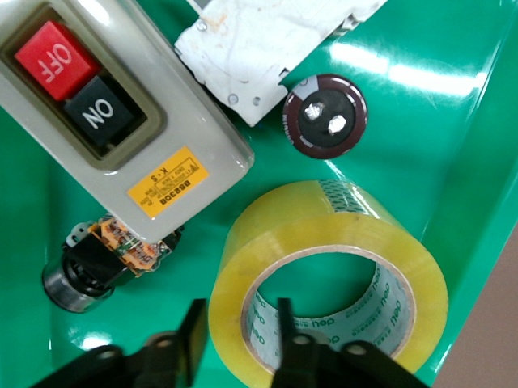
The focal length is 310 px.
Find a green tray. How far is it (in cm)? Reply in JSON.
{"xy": [432, 64], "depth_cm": 15.1}
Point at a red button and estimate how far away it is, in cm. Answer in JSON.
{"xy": [53, 56], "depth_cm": 10.1}
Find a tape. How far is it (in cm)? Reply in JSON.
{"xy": [301, 220], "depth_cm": 12.9}
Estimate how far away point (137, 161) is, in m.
0.115
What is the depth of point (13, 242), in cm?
16.0
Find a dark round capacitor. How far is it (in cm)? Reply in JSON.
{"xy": [324, 119], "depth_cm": 11.1}
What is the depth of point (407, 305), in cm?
14.6
